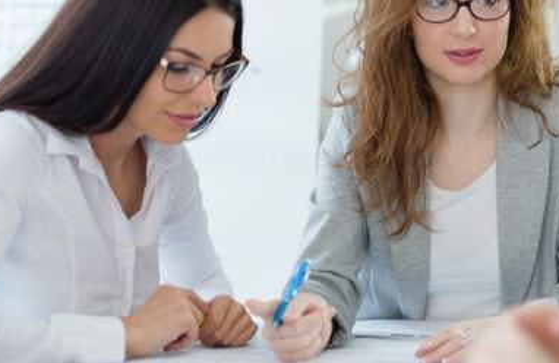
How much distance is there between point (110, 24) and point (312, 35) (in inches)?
51.3

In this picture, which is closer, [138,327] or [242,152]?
[138,327]

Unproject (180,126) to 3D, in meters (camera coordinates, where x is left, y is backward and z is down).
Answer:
(0.15, -1.89, -0.08)

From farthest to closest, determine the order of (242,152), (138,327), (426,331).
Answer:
(242,152) > (426,331) > (138,327)

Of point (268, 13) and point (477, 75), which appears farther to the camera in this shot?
point (268, 13)

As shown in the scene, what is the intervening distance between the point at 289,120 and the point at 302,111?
0.04 meters

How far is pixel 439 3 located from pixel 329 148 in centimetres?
32

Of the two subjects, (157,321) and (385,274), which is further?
(385,274)

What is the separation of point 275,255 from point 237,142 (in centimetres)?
30

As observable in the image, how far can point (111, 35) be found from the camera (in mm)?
1835

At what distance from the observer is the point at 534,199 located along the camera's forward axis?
207 cm

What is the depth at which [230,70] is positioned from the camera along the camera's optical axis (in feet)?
6.60

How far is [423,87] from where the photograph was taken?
219 cm

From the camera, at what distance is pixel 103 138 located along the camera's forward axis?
6.40 feet

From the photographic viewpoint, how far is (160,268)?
2203 millimetres

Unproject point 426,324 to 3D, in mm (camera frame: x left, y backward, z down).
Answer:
(-245, -2041, 238)

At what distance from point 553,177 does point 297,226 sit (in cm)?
107

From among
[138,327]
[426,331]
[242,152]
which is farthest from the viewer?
[242,152]

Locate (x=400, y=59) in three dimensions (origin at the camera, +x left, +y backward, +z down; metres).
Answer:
(-0.21, -2.15, -0.22)

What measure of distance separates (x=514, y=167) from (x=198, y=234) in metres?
0.56

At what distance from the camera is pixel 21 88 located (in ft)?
6.05

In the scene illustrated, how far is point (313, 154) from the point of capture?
3103 mm

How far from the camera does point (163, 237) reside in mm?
2180
